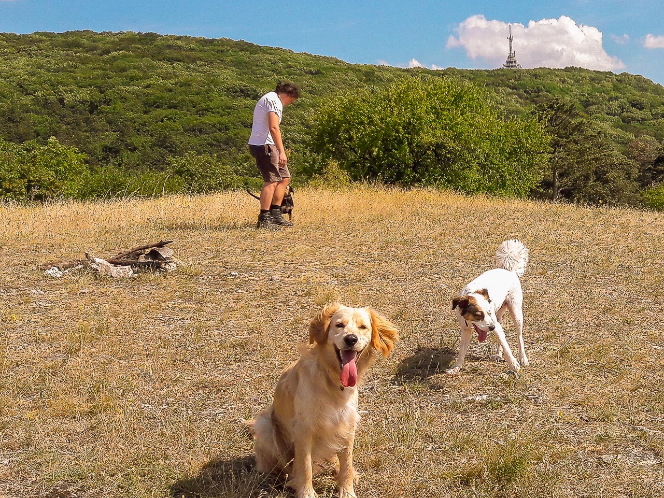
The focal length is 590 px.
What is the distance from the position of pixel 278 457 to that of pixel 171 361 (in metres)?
2.27

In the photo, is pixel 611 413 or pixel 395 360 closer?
pixel 611 413

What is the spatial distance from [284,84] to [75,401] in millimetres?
7050

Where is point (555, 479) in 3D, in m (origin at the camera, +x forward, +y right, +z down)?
(3.41, 1.33, 1.37)

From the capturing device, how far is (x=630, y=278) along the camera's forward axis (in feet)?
27.0

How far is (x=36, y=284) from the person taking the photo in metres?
7.69

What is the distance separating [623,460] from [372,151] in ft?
62.0

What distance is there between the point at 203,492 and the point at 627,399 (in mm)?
3319

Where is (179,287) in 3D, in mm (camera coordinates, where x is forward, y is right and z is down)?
(7590, -1915, 483)

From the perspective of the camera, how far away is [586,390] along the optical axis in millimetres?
4773

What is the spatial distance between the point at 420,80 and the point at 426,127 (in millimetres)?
4828

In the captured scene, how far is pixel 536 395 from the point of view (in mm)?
4721

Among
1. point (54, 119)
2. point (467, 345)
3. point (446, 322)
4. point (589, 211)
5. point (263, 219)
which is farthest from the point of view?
point (54, 119)

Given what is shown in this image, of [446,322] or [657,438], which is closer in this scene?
[657,438]

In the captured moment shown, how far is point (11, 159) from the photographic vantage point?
2246 centimetres

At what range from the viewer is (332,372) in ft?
10.1

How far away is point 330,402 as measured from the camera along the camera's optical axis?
10.2ft

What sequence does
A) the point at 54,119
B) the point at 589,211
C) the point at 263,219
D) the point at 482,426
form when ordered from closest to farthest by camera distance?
the point at 482,426, the point at 263,219, the point at 589,211, the point at 54,119

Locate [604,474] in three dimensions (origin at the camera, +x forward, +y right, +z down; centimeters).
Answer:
(351, 168, 139)

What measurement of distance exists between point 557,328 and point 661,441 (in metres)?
2.51

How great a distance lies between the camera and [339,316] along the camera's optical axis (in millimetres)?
3033

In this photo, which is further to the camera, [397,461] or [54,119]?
[54,119]

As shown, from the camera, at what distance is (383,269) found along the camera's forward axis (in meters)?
8.65
